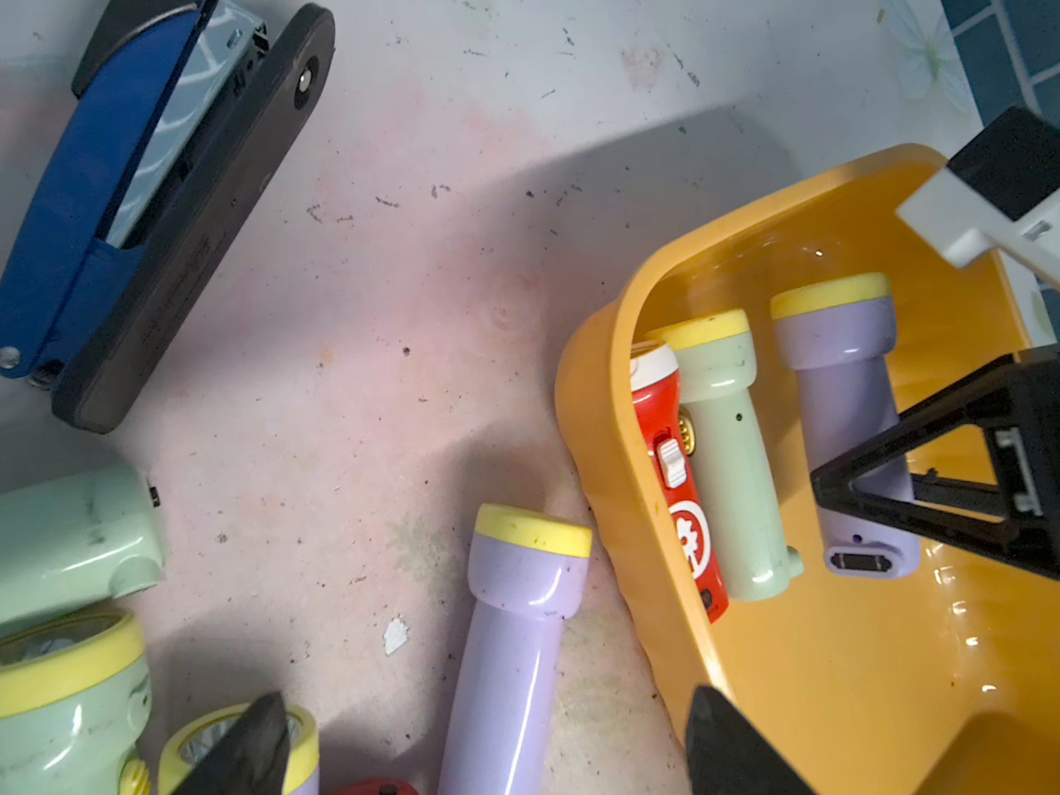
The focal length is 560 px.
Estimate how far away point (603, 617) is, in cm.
25.5
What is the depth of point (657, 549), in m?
0.190
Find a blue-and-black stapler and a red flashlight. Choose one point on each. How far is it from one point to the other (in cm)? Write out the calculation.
Blue-and-black stapler: at (197, 98), depth ≈ 18.8 cm
Red flashlight: at (657, 381), depth ≈ 21.9 cm
Offset across the image ≈ 18.7 cm
Depth offset = 21.9 − 18.8 = 3.1 cm
Total distance = √(offset across the image² + depth offset²) = √(18.7² + 3.1²) = 19.0 cm
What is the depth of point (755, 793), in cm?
6.9
